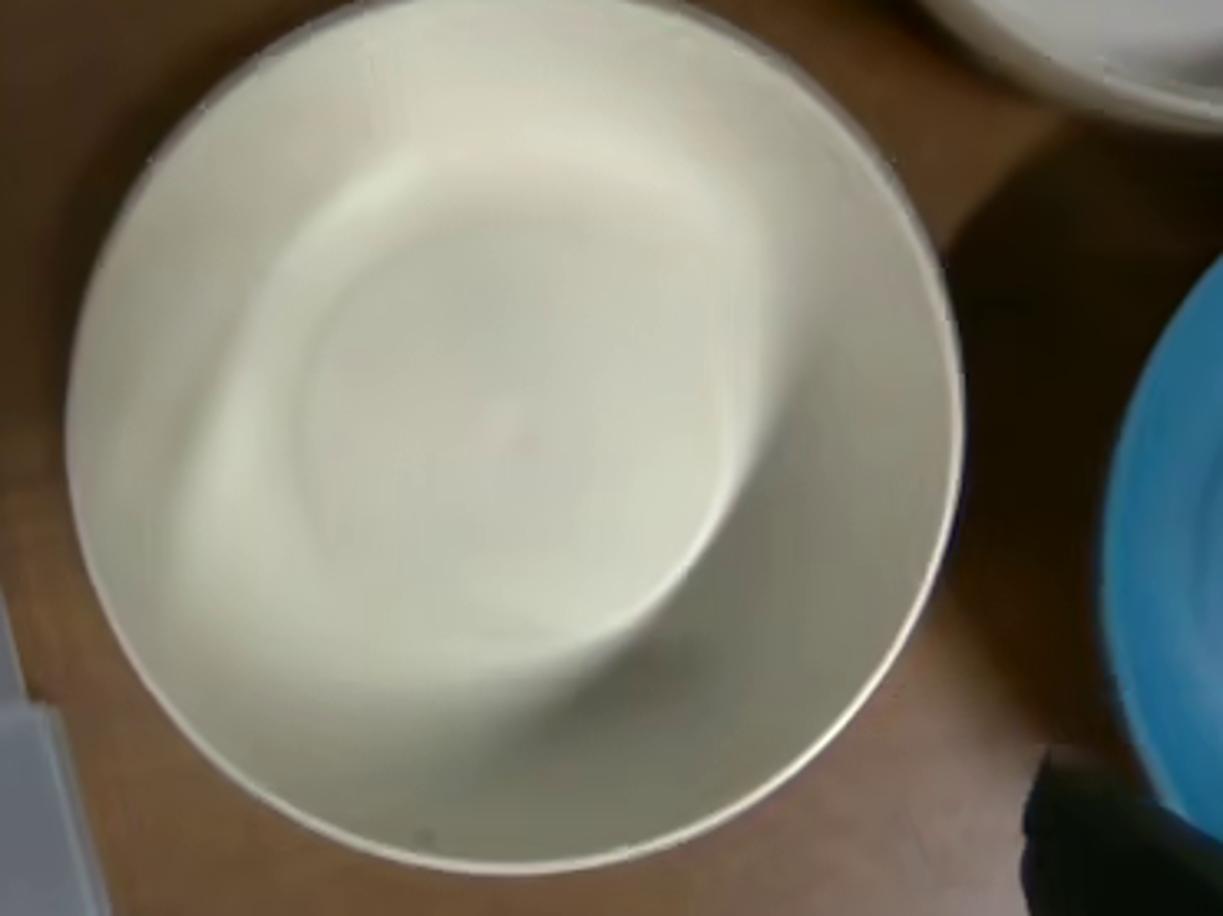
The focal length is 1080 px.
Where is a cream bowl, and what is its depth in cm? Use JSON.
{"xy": [510, 415], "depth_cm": 29.2}
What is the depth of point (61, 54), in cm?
32.0
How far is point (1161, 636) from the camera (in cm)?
25.5
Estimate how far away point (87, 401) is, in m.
0.254
